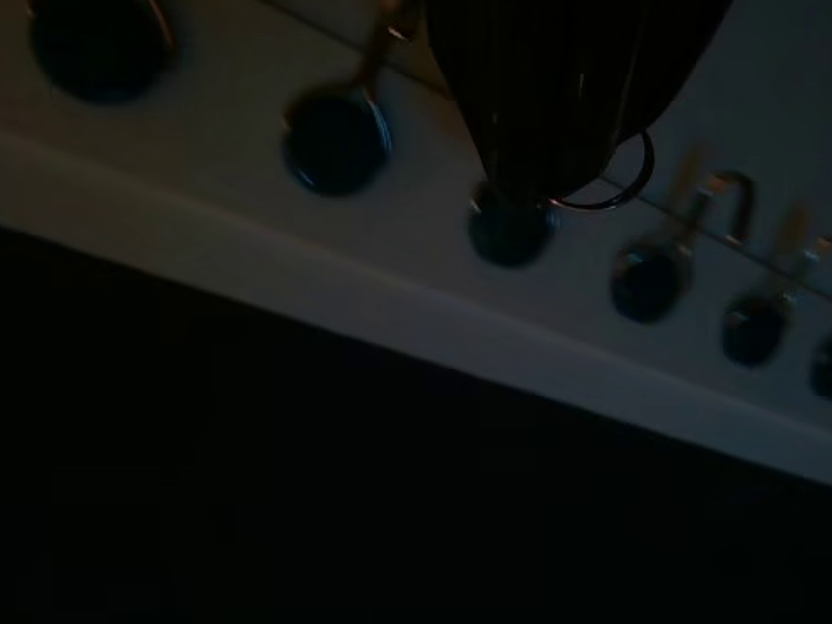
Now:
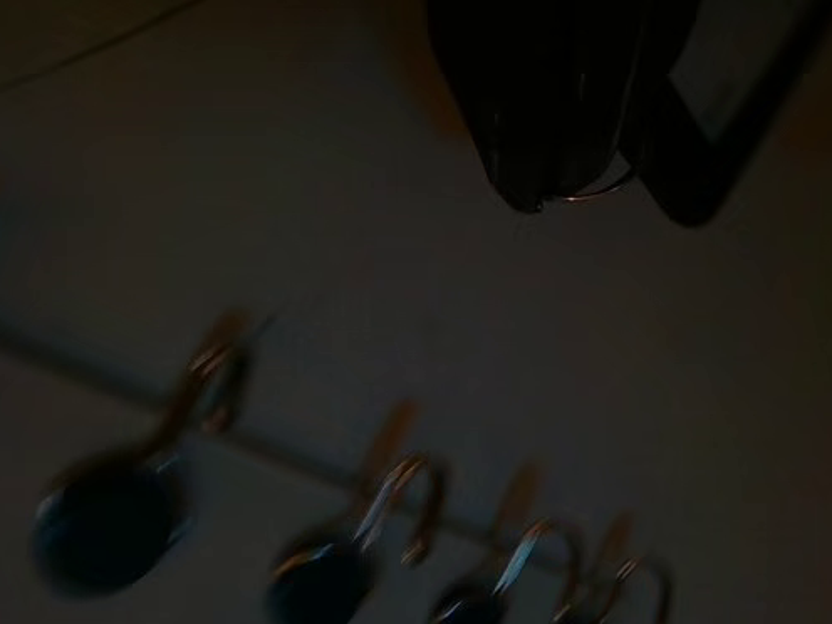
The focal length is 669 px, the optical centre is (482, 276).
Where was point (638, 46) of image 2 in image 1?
on the gripper
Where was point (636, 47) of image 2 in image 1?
on the gripper
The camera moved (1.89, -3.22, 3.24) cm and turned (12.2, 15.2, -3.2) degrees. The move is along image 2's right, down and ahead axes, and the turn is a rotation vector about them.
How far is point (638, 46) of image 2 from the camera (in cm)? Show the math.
Same point in image 1: it moves with the camera, so can't triangulate
Estimated depth ≈ 6.7 cm
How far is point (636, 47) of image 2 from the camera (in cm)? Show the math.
Same point in image 1: it moves with the camera, so can't triangulate
Estimated depth ≈ 6.7 cm
